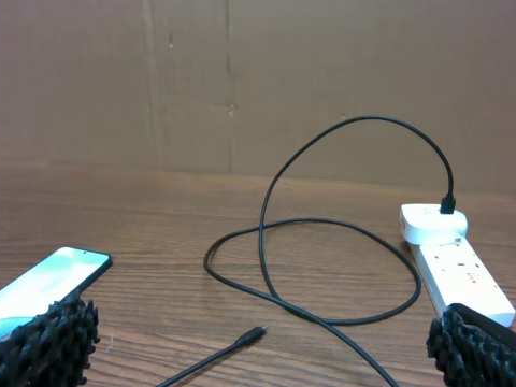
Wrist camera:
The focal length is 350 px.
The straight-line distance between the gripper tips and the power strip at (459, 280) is 31.4cm.
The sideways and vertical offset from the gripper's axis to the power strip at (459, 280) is 18.3cm to the right and 15.1cm down.
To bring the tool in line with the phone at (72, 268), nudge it left.
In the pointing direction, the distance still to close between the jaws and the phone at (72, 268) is 24.1cm.
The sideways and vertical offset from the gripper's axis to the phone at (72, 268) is 22.4cm to the left and 16.5cm down.
